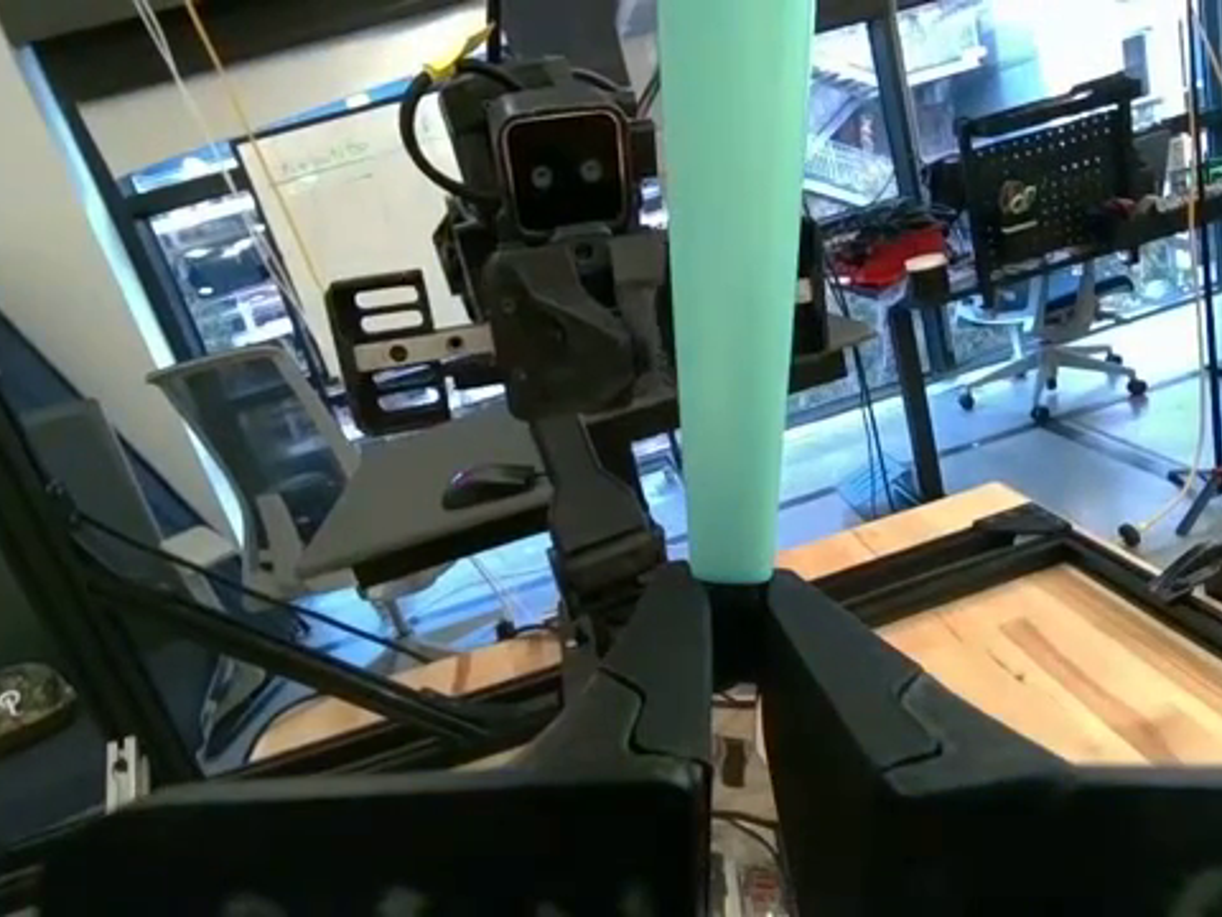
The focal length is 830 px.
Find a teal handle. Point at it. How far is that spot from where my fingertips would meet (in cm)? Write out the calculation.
Where the fingertips would meet: pixel (753, 598), depth ≈ 10.9 cm
Teal handle: pixel (734, 42), depth ≈ 7.1 cm
Forward = object depth − fingertip depth = 7.1 − 10.9 = -3.8 cm
Right of the fingertips ≈ -0.5 cm
Down from the fingertips ≈ -5.4 cm
Straight-line distance = √(forward² + right² + down²) = √((-3.8)² + (-0.5)² + (-5.4)²) = 6.6 cm
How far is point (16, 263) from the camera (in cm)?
287.0
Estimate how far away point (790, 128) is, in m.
0.08
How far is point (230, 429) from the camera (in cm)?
216.4
